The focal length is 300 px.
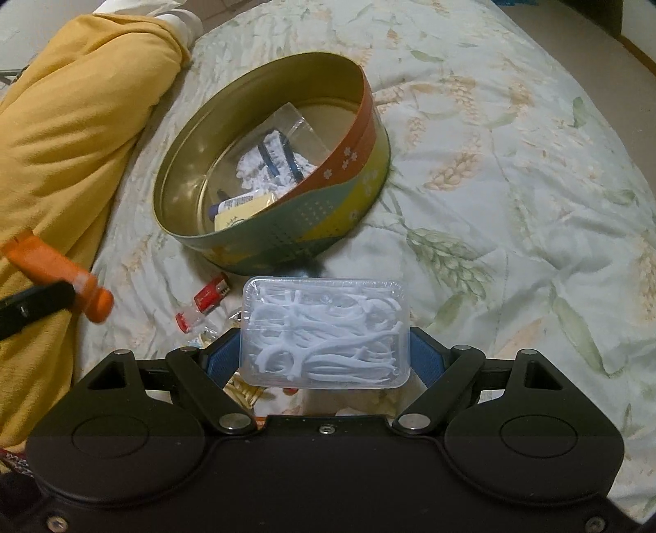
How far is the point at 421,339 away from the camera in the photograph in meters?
0.111

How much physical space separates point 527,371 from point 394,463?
0.059 meters

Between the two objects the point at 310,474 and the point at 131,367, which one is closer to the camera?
the point at 310,474

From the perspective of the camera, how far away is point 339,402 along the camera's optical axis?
0.177m

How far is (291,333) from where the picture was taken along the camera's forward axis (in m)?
0.122

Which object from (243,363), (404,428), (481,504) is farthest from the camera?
(243,363)

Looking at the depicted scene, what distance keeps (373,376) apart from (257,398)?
11.3 cm

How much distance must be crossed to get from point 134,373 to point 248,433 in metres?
0.042

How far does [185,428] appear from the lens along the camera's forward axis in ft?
0.175

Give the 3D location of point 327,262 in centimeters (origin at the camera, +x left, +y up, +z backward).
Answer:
(-0.2, 1.7, -21.7)

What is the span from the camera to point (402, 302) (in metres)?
0.126

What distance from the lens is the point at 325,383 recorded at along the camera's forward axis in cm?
11.7

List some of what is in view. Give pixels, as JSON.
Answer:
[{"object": "tin", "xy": [328, 222]}, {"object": "small red-labelled packet", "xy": [205, 304]}, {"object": "yellow quilt", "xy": [70, 135]}, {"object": "bed", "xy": [513, 164]}]

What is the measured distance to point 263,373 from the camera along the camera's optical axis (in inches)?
4.60

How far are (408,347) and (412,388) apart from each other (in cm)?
6.0

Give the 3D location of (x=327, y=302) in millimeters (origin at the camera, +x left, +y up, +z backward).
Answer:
(-1, -8, -126)

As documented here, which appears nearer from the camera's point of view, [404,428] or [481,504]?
[481,504]

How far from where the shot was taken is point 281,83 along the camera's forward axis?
9.87 inches
